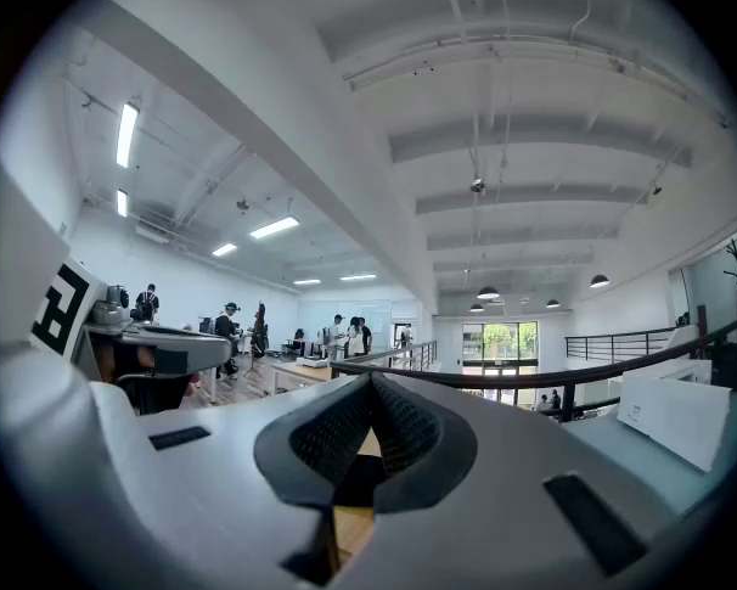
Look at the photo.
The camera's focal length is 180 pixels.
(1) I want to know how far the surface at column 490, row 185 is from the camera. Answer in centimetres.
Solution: 259.8 centimetres.
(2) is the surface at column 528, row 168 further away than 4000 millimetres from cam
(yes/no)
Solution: No.
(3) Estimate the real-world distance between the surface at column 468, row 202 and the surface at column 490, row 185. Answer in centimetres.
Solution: Around 51.7 centimetres.
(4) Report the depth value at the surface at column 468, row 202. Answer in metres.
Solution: Depth: 2.975 metres.
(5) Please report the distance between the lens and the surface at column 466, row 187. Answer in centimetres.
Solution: The camera is 279.5 centimetres from the surface at column 466, row 187.
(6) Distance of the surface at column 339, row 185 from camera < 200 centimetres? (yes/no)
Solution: Yes.
